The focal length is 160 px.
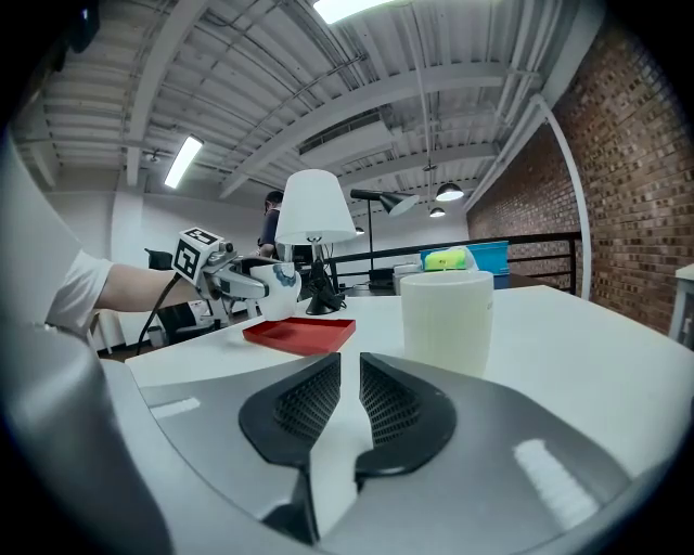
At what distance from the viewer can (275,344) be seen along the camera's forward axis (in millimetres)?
237

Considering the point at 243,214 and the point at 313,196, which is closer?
the point at 313,196

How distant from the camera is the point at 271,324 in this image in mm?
337

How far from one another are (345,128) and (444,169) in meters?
2.799

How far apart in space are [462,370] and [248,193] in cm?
483.0

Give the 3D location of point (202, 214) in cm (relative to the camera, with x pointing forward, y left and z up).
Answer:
(271.3, 315.1, 129.6)

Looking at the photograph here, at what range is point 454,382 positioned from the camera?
0.203 ft

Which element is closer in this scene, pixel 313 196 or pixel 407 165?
pixel 313 196

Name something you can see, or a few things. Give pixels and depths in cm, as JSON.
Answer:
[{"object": "cream cup", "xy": [447, 320], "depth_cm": 11.2}]

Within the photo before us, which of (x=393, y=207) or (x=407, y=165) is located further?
(x=407, y=165)

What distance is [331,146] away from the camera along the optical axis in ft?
7.028

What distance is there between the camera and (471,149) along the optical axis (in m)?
2.358

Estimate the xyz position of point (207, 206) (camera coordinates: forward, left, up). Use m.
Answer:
(2.787, 3.094, 1.488)

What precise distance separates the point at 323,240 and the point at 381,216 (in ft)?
16.342

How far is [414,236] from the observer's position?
4.694m

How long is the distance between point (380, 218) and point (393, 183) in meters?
1.207

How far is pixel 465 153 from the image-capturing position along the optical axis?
2.430 metres

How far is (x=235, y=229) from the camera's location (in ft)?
11.292
